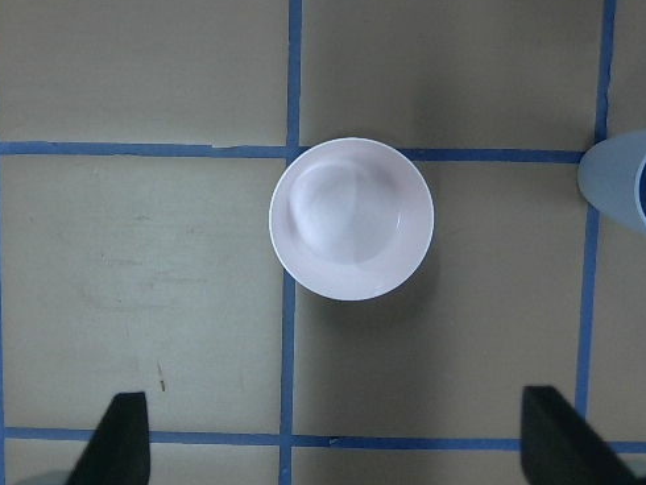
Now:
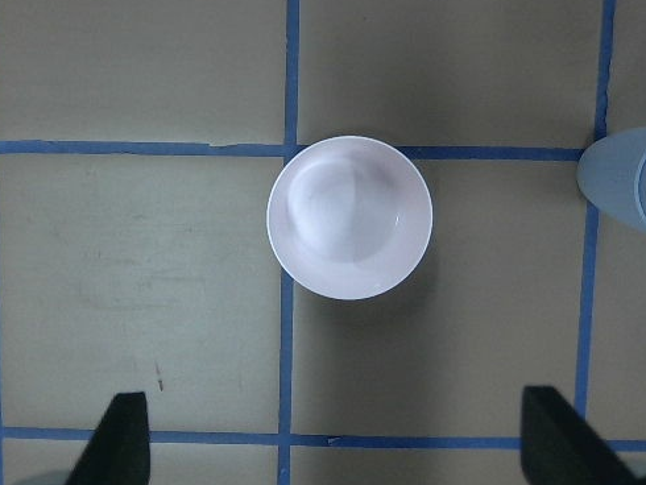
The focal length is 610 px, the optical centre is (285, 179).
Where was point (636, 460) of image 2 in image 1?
[636, 461]
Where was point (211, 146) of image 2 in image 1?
[213, 148]
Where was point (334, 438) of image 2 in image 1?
[335, 439]
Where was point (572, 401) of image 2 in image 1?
[573, 402]
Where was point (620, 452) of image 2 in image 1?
[620, 453]
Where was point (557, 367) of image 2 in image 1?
[557, 367]
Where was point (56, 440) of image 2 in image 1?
[57, 440]
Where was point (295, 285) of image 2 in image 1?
[298, 286]
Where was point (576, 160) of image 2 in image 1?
[577, 162]
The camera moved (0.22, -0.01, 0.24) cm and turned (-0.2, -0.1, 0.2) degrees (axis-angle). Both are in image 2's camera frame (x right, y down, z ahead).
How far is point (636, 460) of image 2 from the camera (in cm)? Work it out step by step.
Match in image 1: (636, 461)
Lens distortion: small
Without the rotation = (636, 461) rotated by (0.2, 0.1, -0.2) degrees = (638, 457)
Shift in y = 457 - 460 = -3 px, too small to triangulate
Depth ≈ 50.1 cm
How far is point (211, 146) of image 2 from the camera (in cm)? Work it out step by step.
Match in image 1: (213, 148)
Lens distortion: small
Without the rotation = (213, 148) rotated by (0.2, 0.1, -0.2) degrees = (214, 146)
Shift in x = 214 - 211 = 3 px, too small to triangulate
Depth ≈ 48.3 cm
